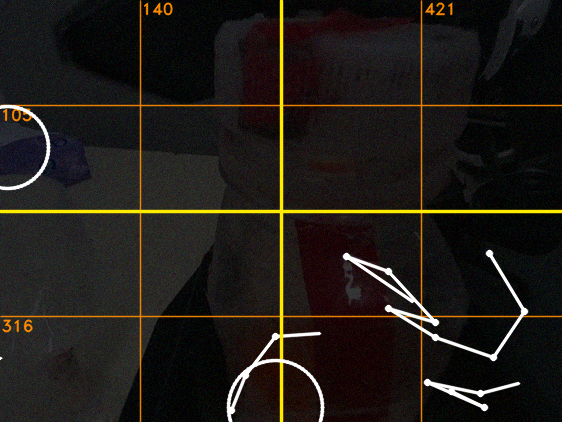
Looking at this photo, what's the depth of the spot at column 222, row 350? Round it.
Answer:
6 centimetres
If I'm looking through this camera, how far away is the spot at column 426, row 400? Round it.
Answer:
6 centimetres
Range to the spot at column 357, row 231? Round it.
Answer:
6 centimetres
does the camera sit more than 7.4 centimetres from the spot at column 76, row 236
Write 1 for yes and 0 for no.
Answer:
1
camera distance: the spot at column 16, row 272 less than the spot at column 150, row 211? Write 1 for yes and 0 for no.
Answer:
1
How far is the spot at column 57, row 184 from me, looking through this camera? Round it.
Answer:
17 centimetres
